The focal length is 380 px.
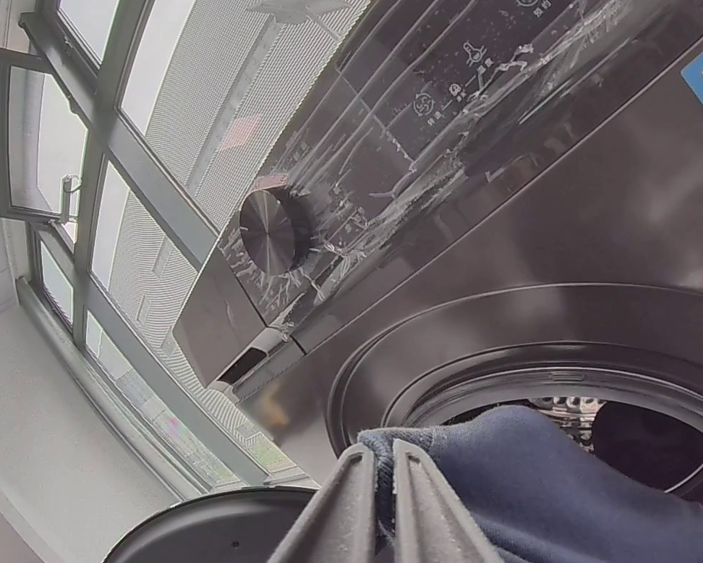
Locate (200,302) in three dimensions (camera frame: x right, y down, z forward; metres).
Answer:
(-0.152, 0.022, 0.369)

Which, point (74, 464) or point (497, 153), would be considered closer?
point (497, 153)

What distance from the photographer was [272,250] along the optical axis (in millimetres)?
251

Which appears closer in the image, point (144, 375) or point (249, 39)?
point (249, 39)

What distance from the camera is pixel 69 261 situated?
2479mm

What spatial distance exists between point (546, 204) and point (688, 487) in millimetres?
378

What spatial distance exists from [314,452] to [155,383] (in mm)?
2471

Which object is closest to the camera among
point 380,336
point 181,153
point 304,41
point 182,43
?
point 380,336

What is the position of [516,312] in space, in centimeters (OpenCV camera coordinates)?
(9.6, 1.9, 20.8)

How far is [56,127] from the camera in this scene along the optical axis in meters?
1.781

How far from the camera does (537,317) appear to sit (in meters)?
0.204

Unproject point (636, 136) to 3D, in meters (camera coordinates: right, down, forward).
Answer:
(0.122, -0.060, 0.127)

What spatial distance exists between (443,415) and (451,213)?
0.549 ft

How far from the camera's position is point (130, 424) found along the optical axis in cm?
303.1

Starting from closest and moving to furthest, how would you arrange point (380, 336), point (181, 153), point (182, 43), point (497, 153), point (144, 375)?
point (497, 153) < point (380, 336) < point (182, 43) < point (181, 153) < point (144, 375)

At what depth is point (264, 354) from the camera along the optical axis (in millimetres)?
349

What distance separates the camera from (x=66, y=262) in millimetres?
2472

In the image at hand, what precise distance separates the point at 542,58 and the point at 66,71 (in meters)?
2.153

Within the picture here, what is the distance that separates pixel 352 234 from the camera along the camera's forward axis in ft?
0.720

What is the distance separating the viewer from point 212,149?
1.348 m

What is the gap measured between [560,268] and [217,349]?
0.329 meters

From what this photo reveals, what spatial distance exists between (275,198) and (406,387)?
177 millimetres

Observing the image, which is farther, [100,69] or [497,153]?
[100,69]
